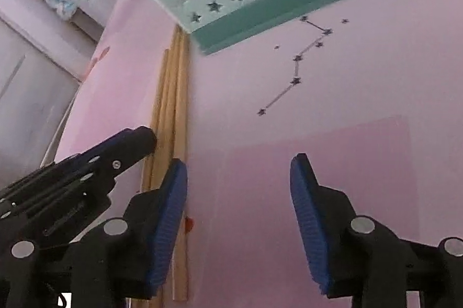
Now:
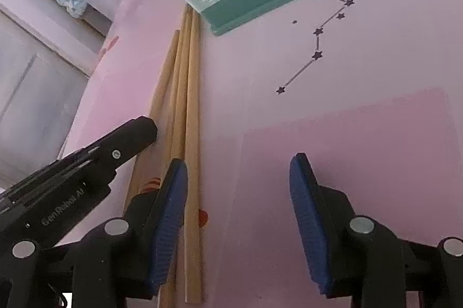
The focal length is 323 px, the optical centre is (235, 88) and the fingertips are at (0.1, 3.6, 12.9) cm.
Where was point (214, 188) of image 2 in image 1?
[199, 198]
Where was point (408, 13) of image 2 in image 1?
[380, 45]
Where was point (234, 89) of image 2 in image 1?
[219, 107]
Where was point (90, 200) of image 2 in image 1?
[92, 211]
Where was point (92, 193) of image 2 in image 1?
[94, 206]
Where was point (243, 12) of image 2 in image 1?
[229, 35]
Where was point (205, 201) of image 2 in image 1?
[191, 210]
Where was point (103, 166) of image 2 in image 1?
[103, 177]
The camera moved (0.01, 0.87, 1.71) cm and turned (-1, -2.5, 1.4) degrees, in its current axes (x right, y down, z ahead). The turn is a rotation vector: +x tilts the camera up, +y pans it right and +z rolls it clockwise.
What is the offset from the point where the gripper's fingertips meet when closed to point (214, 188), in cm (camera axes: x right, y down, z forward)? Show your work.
Same point in image 1: (199, 198)
Lens distortion: small
Without the rotation = (199, 198) rotated by (1, 2.5, -1.4) degrees = (216, 192)
Disparity in y = 192 - 188 = 4 px, too small to triangulate
Depth by eye ≈ 15.0 cm
Right of the camera ≈ -1.0 cm
Down from the camera ≈ 4.9 cm
Offset = (right, down, depth) - fingertips = (-1.0, 4.9, 15.0) - (0.1, 3.6, 12.9) = (-1.1, 1.3, 2.1) cm
Would closing now pinch that exact spot? no
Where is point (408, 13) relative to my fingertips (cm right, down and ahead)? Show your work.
Same point in image 1: (380, 45)
Lens distortion: too large to triangulate
Depth by eye ≈ 13.4 cm
Right of the camera ≈ 8.2 cm
Down from the camera ≈ -3.5 cm
Offset = (right, down, depth) - fingertips = (8.2, -3.5, 13.4) - (0.1, 3.6, 12.9) = (8.1, -7.1, 0.5) cm
Would closing now pinch that exact spot? no
